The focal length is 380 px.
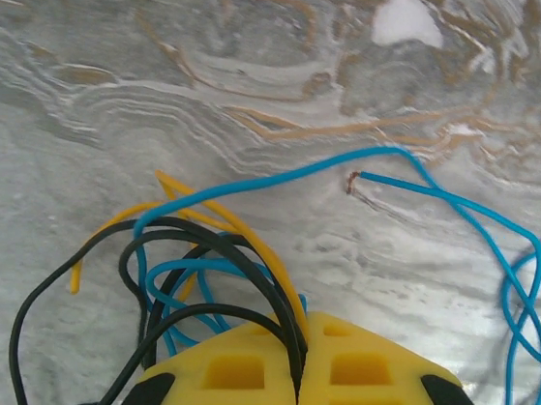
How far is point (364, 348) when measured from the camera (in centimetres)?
7.2

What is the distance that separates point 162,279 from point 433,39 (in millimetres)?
106

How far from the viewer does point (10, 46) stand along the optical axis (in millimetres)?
106

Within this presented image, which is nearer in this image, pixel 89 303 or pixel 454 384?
pixel 454 384

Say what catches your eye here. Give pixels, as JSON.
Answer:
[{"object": "blue cable", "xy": [432, 192]}]

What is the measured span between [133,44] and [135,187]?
40mm

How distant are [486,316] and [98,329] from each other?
0.113m

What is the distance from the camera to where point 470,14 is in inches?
4.37

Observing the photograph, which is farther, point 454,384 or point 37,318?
point 37,318

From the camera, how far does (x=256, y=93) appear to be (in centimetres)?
10.9

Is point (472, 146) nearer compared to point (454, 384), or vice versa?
point (454, 384)

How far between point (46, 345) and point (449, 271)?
0.381 ft

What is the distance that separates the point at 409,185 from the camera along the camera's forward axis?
11.0 centimetres

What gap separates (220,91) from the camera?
108 millimetres

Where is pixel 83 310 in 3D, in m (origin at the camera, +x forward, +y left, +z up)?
(0.107, 0.051, -0.030)

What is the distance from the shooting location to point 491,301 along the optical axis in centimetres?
11.2

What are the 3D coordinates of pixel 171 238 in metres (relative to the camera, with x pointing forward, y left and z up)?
(0.090, 0.023, -0.008)

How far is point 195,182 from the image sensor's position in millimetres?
108
